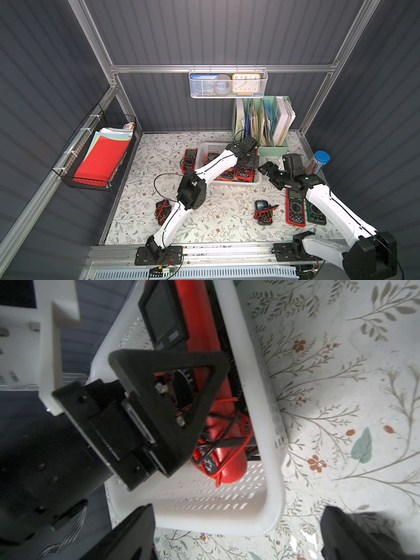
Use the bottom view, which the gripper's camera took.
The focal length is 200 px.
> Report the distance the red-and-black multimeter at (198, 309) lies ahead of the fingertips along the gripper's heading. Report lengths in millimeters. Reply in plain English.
Depth-wise, along the approach, the red-and-black multimeter at (198, 309) lies in front of the fingers by 111 mm.
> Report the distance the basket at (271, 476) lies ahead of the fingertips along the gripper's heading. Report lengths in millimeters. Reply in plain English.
Depth-wise, along the approach, the basket at (271, 476) lies in front of the fingers by 40 mm.
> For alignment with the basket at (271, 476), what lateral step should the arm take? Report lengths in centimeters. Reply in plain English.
The horizontal offset in the image from the tool tip to the basket at (271, 476) is 2.2 cm to the right.
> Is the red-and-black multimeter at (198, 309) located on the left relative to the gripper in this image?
Yes.
